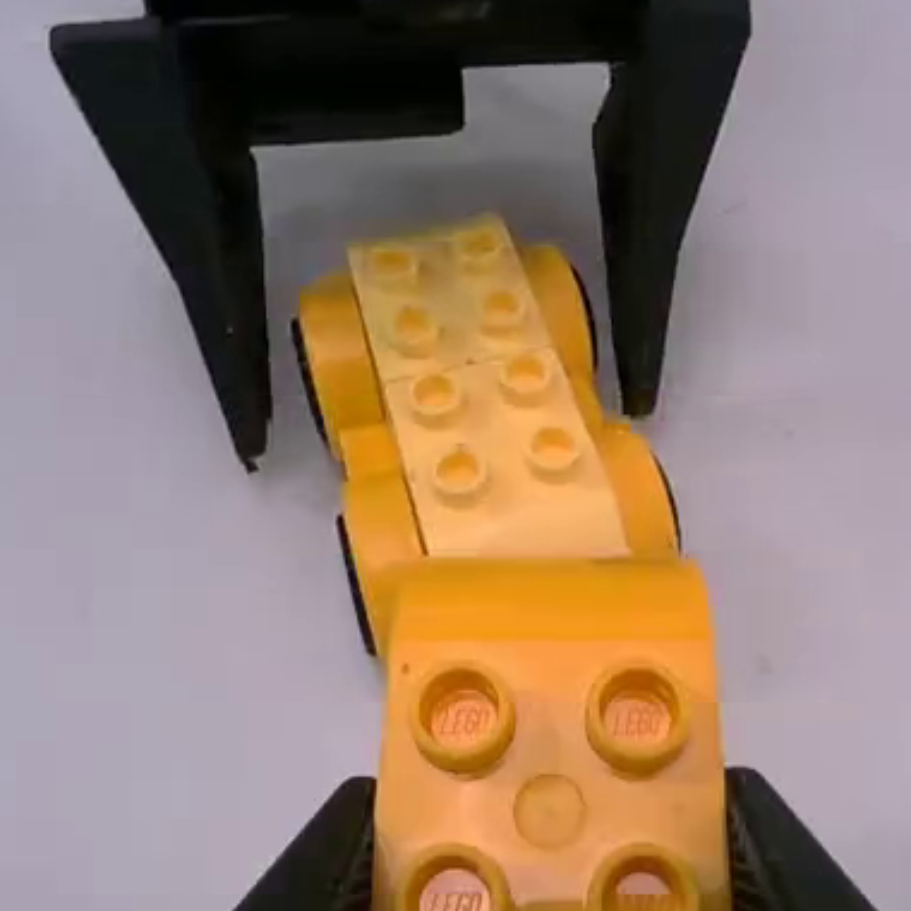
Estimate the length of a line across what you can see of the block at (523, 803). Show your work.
Real size ≈ 3.1 cm
Endpoints: (375, 803), (722, 803)
Size in pixels = 722 − 375 = 347 px
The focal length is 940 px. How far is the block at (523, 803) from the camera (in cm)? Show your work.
Distance = focal length × real size ÷ size in pixels = 940 × 3.1 ÷ 347 = 8.4 cm
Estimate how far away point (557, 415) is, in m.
0.162
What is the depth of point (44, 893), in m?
0.156
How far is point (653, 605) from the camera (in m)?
0.092
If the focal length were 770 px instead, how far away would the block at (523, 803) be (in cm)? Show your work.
Distance = focal length × real size ÷ size in pixels = 770 × 3.1 ÷ 347 = 6.9 cm
